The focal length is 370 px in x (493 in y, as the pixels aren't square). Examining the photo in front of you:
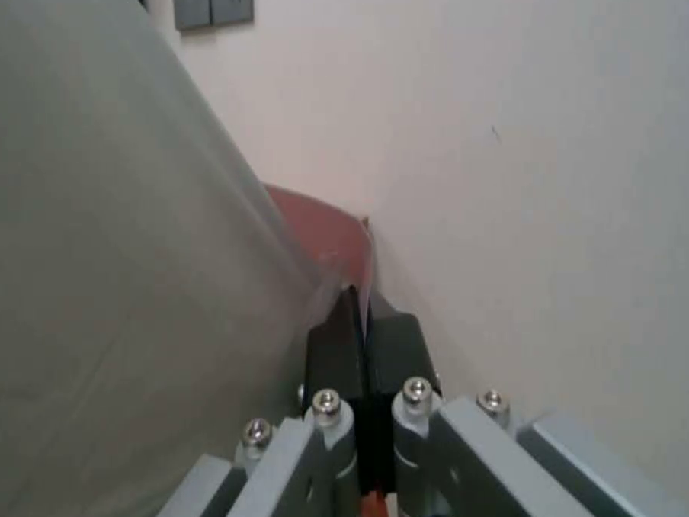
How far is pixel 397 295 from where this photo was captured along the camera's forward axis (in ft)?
1.989

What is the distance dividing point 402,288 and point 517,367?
18.9 centimetres

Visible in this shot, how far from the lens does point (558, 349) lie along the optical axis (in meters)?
0.520

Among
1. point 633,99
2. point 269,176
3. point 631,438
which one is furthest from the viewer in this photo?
point 269,176

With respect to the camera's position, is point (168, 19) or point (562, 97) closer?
point (562, 97)

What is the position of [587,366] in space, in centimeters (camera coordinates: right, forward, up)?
(33.2, 50.8, -11.1)

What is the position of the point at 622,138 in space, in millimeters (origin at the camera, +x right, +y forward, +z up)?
(336, 448, 109)

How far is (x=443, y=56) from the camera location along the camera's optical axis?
20.28 inches

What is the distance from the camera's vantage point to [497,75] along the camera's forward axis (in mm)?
492

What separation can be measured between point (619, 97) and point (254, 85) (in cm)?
53.4

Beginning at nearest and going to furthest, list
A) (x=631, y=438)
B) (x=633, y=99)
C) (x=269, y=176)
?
(x=633, y=99), (x=631, y=438), (x=269, y=176)

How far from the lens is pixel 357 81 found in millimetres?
572

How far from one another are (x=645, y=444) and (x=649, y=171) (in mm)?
272

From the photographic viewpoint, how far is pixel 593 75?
0.449 meters

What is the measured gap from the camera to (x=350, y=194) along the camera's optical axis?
60.9cm

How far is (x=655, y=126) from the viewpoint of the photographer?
43.3 centimetres

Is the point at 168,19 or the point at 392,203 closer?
the point at 392,203

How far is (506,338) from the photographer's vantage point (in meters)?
0.547

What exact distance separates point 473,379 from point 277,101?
471 mm

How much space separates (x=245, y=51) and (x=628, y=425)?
724 millimetres

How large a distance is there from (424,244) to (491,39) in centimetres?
22.9

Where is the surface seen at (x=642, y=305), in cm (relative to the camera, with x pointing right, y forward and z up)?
(37.7, 46.9, -4.4)

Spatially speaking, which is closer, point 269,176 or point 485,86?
point 485,86
